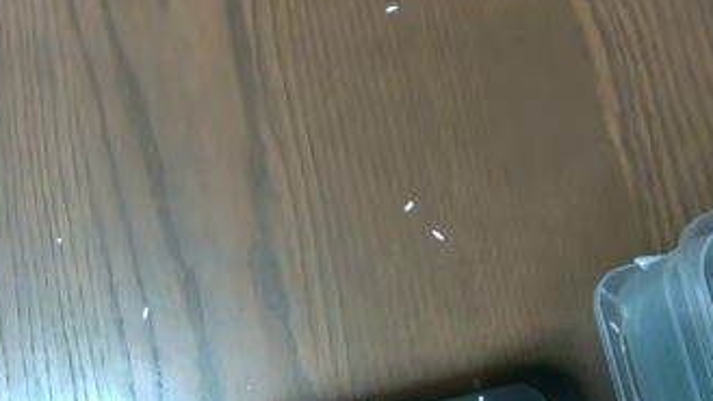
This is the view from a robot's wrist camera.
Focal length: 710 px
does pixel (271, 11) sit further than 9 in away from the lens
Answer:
yes
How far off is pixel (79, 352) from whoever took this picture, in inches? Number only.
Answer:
13.4
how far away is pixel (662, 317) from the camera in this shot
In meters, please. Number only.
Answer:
0.312
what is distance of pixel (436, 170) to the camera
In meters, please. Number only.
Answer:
0.366
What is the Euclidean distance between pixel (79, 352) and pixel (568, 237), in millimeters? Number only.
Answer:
248
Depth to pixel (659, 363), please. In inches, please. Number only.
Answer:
12.7
